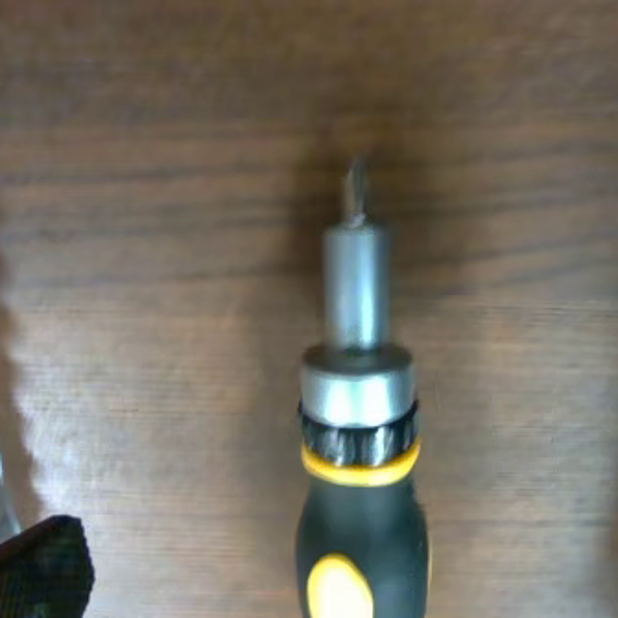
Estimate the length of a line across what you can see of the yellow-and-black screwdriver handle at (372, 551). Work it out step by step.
Real size ≈ 2.8 cm
Edge pixels: (297, 551), (428, 551)
Size in the image = 428 - 297 = 131 px
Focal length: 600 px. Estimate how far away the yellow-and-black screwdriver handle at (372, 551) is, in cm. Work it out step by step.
Depth = focal length * real size / size in the image = 600 * 2.8 / 131 = 12.8 cm
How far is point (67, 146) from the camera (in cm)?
11.4
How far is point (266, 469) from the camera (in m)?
0.144
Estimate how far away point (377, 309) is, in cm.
11.3
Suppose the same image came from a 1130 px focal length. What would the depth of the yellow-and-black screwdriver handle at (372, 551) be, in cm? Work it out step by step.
Depth = focal length * real size / size in the image = 1130 * 2.8 / 131 = 24.2 cm
